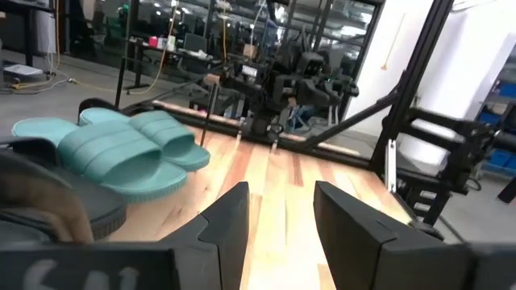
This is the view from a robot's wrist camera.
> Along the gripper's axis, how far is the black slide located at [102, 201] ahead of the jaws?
Around 0.127 meters forward.
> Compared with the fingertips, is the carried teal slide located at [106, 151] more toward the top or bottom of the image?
The carried teal slide located at [106, 151] is nearer the top of the image than the fingertips.
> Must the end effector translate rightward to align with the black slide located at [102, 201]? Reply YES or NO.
NO
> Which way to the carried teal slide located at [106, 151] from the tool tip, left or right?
The carried teal slide located at [106, 151]? left.
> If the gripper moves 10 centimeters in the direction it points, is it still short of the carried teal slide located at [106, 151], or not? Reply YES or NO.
YES
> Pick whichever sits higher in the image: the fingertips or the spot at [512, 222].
The fingertips are higher in the image.
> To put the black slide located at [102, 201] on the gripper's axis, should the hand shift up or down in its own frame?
For pointing at the black slide located at [102, 201], the required vertical shift in the gripper frame is down.
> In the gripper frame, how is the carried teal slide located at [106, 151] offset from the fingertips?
The gripper should go 0.191 meters left, 0.053 meters down and 0.187 meters forward.
